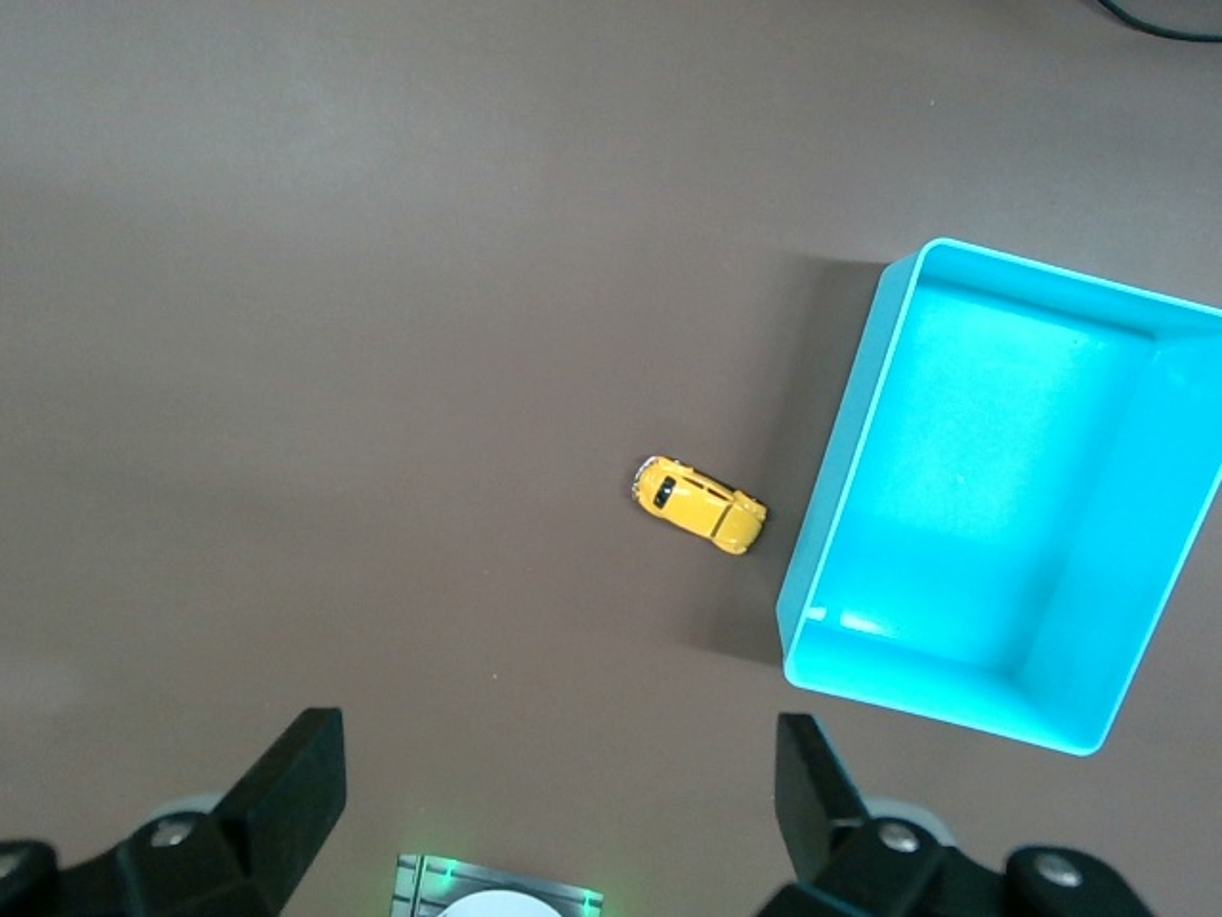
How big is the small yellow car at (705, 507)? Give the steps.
Real span ~ 11.0 cm
Edge pixels: (636, 473), (759, 534)
Apparent span = sqrt((759 - 636)**2 + (534 - 473)**2) = 137 px
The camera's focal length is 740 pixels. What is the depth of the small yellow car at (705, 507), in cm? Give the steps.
Distance from the camera = focal length * real span / apparent span = 740 * 11.0 / 137 = 59.4 cm
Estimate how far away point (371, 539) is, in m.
0.627
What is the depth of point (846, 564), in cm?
61.5
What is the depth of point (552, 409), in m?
0.598
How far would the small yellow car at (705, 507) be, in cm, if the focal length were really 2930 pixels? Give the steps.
Distance from the camera = focal length * real span / apparent span = 2930 * 11.0 / 137 = 235.3 cm
